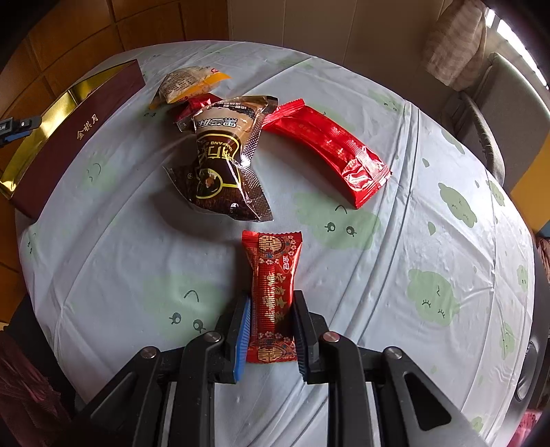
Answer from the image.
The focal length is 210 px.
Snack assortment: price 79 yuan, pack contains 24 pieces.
The tabletop @ (430, 223) from point (302, 410), distance? Use a full sentence.
Taking depth into account, the tabletop @ (430, 223) and point (302, 410) are 7.1 in apart.
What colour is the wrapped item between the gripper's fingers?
Red with gold markings
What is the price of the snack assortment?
79 yuan
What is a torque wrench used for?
It is used to tighten a nut or bolt to a specific torque.
Find which of the tabletop @ (430, 223) and the red candy @ (273, 292) lies farther from the camera. Use a full sentence.
Of the tabletop @ (430, 223) and the red candy @ (273, 292), the more distant from the viewpoint is the tabletop.
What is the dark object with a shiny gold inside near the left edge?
It is an open box with a dark outside and a gold-coloured lining.
Estimate depth: point (302, 410). Use a full sentence.
Relative to the camera, point (302, 410) sits at a depth of 3.7 in.
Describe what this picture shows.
A black two-fingered gripper is around a small wrapped snack on a pale, leaf-patterned table covering, with more packaged snacks and an open box further back.
